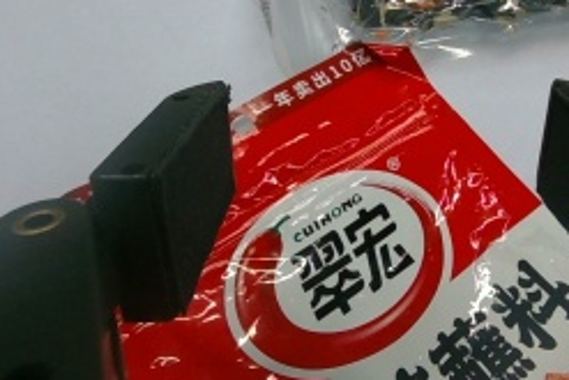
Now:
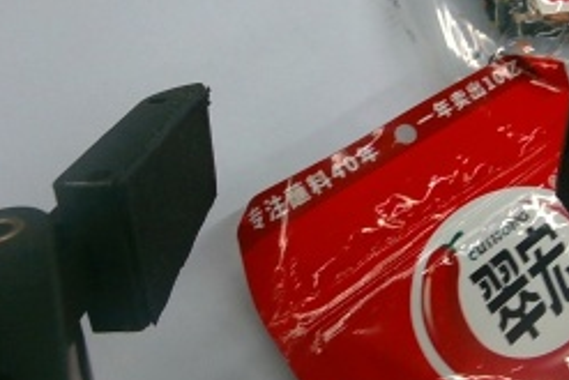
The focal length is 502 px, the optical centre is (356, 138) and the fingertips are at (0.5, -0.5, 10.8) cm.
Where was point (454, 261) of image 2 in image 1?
[278, 243]
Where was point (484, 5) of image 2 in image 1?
out of view
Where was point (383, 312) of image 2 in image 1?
[201, 295]
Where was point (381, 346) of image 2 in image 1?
[194, 328]
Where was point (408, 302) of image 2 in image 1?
[224, 284]
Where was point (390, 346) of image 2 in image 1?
[202, 328]
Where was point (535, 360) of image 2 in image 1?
[341, 334]
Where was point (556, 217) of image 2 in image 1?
[392, 199]
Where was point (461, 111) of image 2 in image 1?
[303, 100]
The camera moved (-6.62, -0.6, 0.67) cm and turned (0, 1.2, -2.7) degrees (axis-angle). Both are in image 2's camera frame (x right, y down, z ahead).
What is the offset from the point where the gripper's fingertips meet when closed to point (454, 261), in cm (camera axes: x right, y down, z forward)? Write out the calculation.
Same point in image 1: (278, 243)
Lens distortion: small
Corrected for the turn = (278, 243) rotated by (0, -1.2, 2.7) degrees = (262, 239)
Parallax in x = 262 - 454 = -192 px
Pixels from centre = 262 - 356 = -94 px
Depth = (focal length · move right - pixels from centre · move ahead) / parallax = (502 · (-6.62) - (-94) · 0.67) / (-192) = (-3323.24 - (-62.98)) / (-192) = -3260.26 / (-192) = 17.0 cm
Right of the camera = (x - centre x) · depth / focal length = (454 - 356) · 17.0 / 502 = 3.3 cm
Down from the camera = (y - centre y) · depth / focal length = (261 - 138) · 17.0 / 502 = 4.2 cm
Offset = (right, down, depth) - fingertips = (3.3, 4.2, 17.0) - (0.5, -0.5, 10.8) = (2.8, 4.7, 6.2) cm
Would the fingertips close on that exact spot? no
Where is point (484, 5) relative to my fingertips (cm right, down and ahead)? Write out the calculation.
Same point in image 1: out of view, so can't triangulate
Depth by eye ≈ 23.9 cm
Right of the camera = (x - centre x) · depth / focal length = (484 - 356) · 23.9 / 502 = 6.1 cm
Down from the camera = (y - centre y) · depth / focal length = (5 - 138) · 23.9 / 502 = -6.3 cm
Offset = (right, down, depth) - fingertips = (6.1, -6.3, 23.9) - (0.5, -0.5, 10.8) = (5.6, -5.8, 13.1) cm
Would the fingertips close on that exact spot? no
